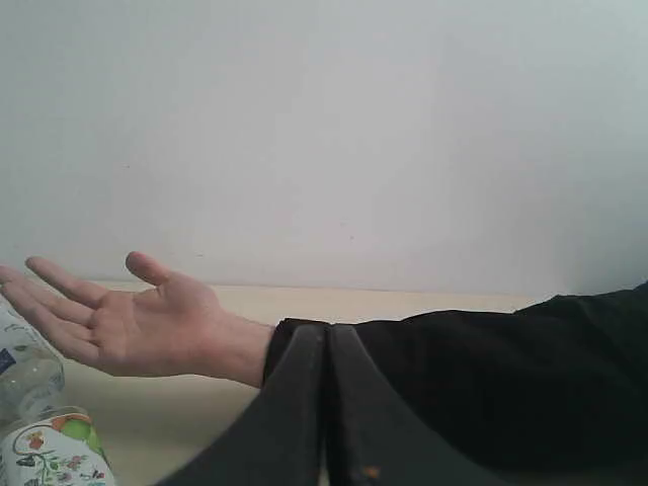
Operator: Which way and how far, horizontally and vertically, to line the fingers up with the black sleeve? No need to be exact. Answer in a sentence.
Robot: Go 130mm right and 127mm down.
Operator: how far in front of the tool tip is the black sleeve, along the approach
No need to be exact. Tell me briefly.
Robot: The black sleeve: 148mm.
